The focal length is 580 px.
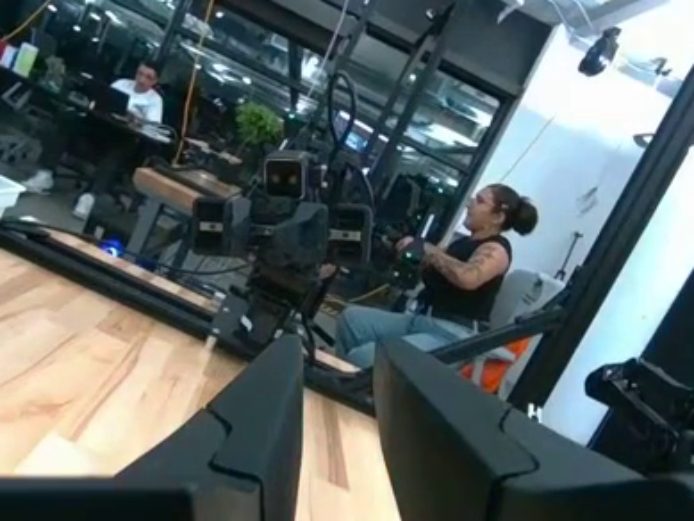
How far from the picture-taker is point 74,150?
424.9 centimetres

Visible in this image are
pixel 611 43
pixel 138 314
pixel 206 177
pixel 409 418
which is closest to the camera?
pixel 409 418

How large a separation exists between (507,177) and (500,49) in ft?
2.928

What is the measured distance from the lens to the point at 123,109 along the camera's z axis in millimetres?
4195

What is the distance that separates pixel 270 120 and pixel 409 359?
2.874m

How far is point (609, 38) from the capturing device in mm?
3976

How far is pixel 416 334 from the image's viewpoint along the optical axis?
7.894 feet

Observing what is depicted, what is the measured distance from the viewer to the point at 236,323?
78.0cm

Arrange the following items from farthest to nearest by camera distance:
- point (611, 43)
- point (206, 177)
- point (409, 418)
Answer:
point (611, 43) > point (206, 177) > point (409, 418)

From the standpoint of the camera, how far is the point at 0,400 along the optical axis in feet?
1.417

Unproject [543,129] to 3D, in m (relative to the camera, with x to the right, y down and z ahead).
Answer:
(1.344, -0.907, 4.150)

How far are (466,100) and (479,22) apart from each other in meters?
0.551

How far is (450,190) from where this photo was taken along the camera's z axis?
4.190 meters

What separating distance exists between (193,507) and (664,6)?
423.7 cm

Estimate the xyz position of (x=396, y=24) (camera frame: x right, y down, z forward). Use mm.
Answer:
(344, -1677, 4158)

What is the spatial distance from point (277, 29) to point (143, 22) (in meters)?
1.001

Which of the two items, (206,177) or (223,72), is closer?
(206,177)

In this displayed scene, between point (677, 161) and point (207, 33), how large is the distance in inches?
157.67

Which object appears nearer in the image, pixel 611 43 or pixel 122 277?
pixel 122 277

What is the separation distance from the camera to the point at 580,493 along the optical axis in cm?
4.7

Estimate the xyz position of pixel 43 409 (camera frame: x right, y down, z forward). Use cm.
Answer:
(-24.9, 12.3, 45.0)

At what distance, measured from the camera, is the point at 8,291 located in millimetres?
615

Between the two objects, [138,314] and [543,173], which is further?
[543,173]
